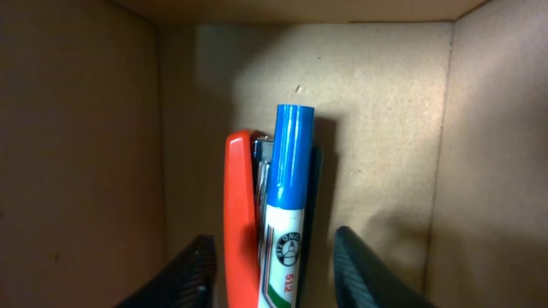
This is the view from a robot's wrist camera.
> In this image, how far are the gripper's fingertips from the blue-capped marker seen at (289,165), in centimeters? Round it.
3
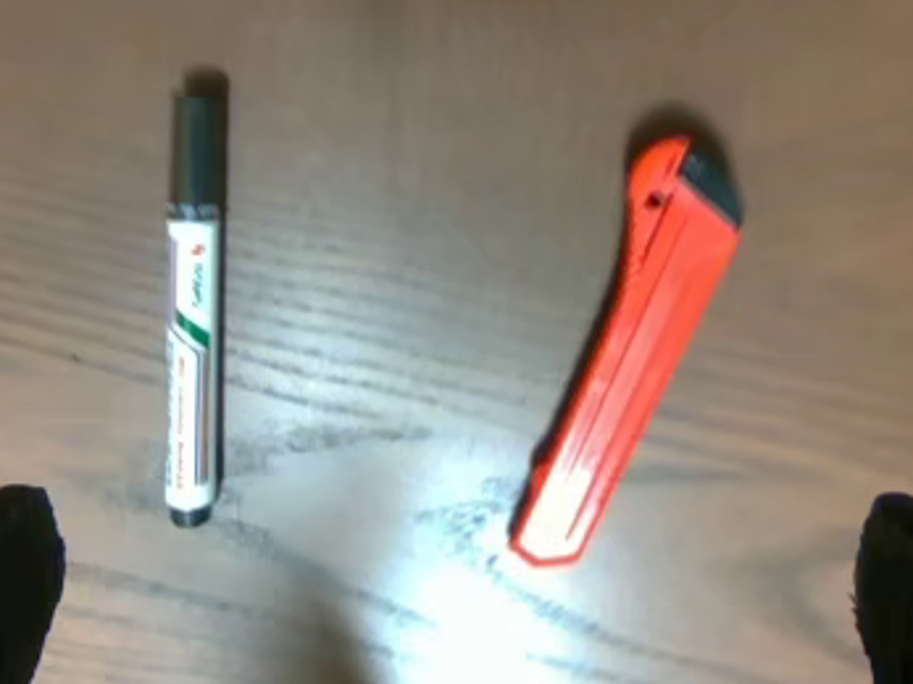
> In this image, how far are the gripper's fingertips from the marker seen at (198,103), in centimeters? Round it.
18
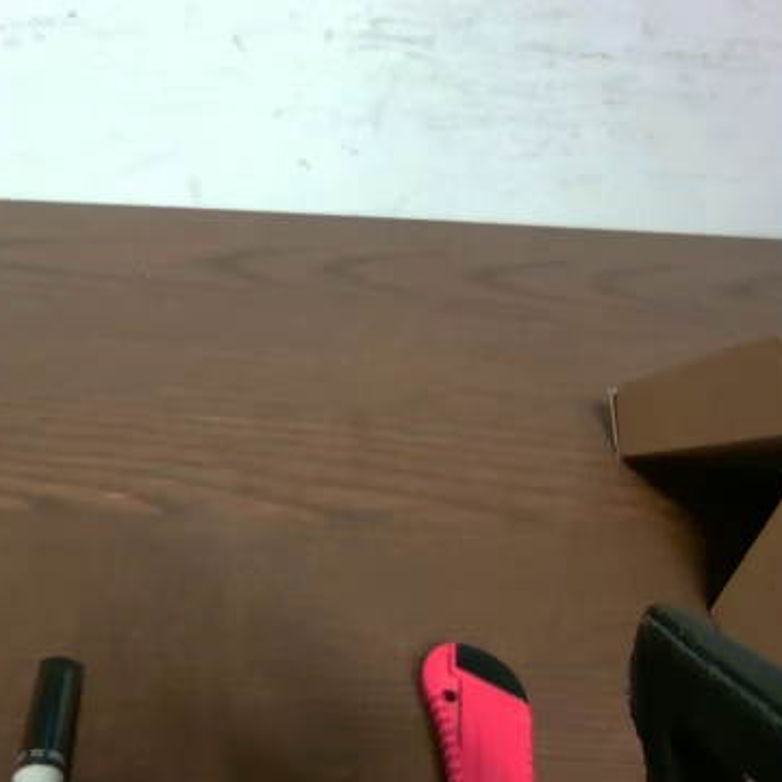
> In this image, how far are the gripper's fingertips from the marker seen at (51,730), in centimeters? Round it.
17
